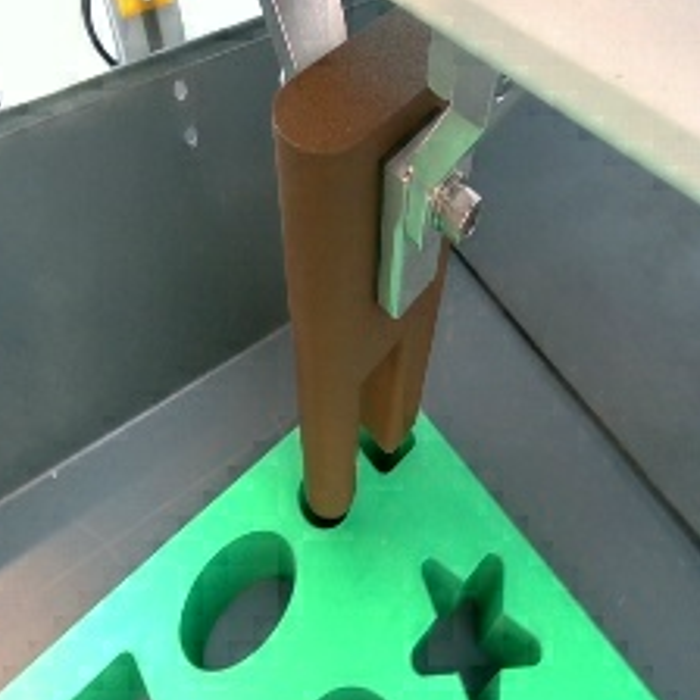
camera depth of the point at [648, 457]: 29.8 cm.
straight-line distance the point at [485, 595] to the point at [523, 151]: 24.0 cm.
range to the point at [445, 539]: 23.2 cm.
the point at [523, 151] observed depth: 35.8 cm.
depth of the point at [348, 529]: 23.3 cm.
the point at [485, 595] z distance from camera: 24.3 cm.
lens-to-point at [242, 251] distance: 31.4 cm.
